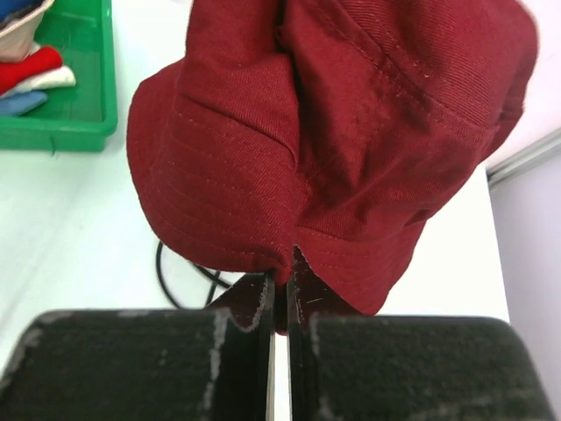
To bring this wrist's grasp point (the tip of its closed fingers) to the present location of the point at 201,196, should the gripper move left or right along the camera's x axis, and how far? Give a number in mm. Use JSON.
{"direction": "left", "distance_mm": 26}

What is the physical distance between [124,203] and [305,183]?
0.998ft

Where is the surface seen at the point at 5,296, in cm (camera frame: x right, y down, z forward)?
(-24.8, 7.4, 30.1)

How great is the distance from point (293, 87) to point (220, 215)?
0.168 feet

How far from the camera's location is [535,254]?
0.60 m

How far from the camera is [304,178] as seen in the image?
138mm

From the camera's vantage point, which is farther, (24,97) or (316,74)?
(24,97)

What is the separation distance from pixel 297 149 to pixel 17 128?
321mm

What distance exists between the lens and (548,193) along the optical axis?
2.034ft

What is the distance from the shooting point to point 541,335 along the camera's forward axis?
545mm

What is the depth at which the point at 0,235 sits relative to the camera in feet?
1.05

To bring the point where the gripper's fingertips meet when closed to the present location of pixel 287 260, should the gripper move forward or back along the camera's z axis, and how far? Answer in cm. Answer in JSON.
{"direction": "back", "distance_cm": 4.5}

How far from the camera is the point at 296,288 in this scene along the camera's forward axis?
9.4 cm

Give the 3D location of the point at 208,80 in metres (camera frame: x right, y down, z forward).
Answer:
(-0.025, -0.044, 0.114)

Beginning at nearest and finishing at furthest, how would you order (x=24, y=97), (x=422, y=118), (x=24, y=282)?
(x=422, y=118)
(x=24, y=282)
(x=24, y=97)

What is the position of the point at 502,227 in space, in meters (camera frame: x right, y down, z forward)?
(0.436, 0.030, 0.679)

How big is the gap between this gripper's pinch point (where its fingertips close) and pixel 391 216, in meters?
0.05

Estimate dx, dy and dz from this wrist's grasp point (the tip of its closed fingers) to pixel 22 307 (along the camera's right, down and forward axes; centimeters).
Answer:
(-23.3, 6.8, 15.3)

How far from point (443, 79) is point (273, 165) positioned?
2.44 inches

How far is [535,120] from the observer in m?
0.61

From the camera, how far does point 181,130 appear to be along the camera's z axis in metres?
0.12

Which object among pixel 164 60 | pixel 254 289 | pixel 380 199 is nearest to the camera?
pixel 254 289

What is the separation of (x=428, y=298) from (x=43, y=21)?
0.64 m

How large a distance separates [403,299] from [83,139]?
441 millimetres

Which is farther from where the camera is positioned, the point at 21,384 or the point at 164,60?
the point at 164,60

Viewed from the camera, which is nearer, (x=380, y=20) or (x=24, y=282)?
(x=380, y=20)

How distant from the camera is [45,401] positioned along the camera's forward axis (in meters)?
0.03
